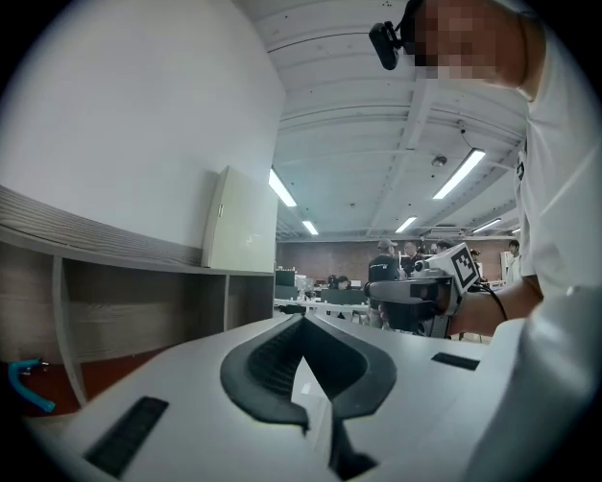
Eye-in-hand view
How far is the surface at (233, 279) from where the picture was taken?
52 cm

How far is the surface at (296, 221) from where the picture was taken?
430 cm

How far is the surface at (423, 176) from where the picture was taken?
200 cm

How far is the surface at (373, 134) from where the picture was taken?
146 cm

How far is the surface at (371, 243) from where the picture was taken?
453 cm

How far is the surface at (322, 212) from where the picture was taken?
389 cm

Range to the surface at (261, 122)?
69 cm

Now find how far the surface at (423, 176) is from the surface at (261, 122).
279 cm

